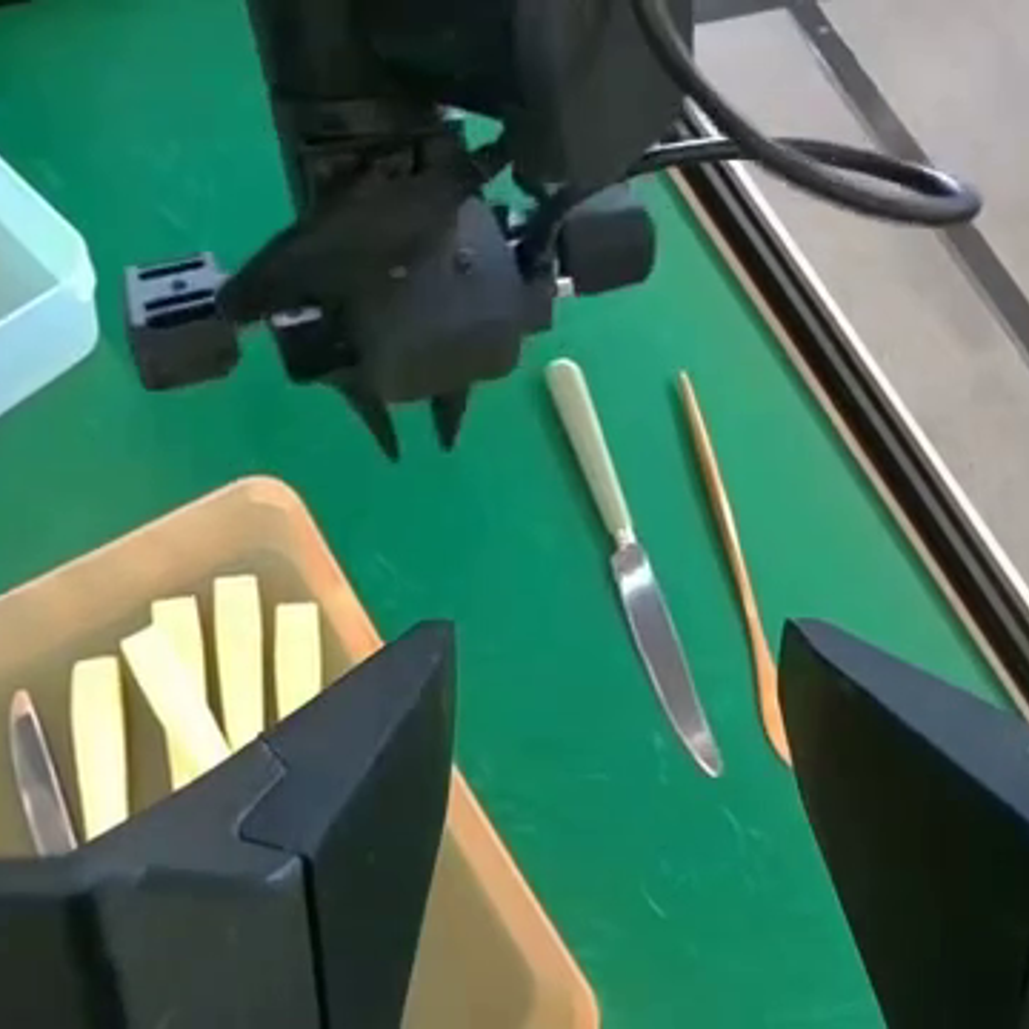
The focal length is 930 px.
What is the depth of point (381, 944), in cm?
7.2
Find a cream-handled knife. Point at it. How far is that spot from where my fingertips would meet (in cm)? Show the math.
Where the fingertips would meet: at (650, 671), depth ≈ 10.9 cm
Cream-handled knife: at (635, 593), depth ≈ 45.7 cm
Ahead = object depth - fingertip depth = 45.7 - 10.9 = 34.8 cm
Right of the fingertips ≈ 2.6 cm
Down from the fingertips ≈ 2.1 cm
Distance = √(ahead² + right² + down²) = √(34.8² + 2.6² + 2.1²) = 35.0 cm
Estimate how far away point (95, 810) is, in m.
0.37
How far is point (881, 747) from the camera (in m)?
0.09
